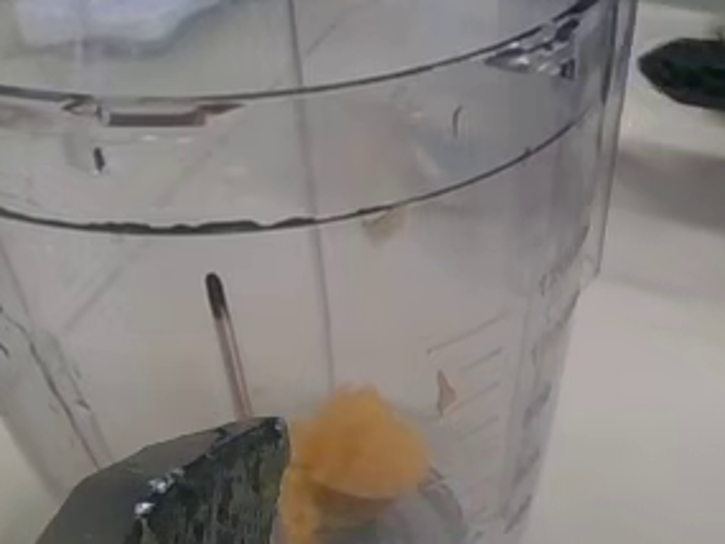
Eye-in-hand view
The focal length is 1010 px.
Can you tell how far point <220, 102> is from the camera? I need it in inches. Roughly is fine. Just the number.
5
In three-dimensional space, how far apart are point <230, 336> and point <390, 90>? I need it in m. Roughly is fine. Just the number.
0.05
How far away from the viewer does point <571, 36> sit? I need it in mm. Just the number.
136
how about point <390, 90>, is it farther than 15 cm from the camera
nope
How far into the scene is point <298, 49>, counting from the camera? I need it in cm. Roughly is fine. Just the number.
25
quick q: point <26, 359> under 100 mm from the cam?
nope
